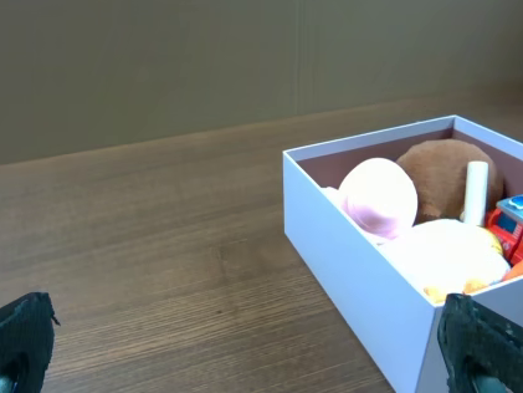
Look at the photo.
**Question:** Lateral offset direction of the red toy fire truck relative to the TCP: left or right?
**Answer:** Horizontally, the red toy fire truck is offset from the gripper to the right.

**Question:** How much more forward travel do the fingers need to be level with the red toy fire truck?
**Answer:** The red toy fire truck lies ahead of the gripper tips, along the gripper axis, by 17.6 cm.

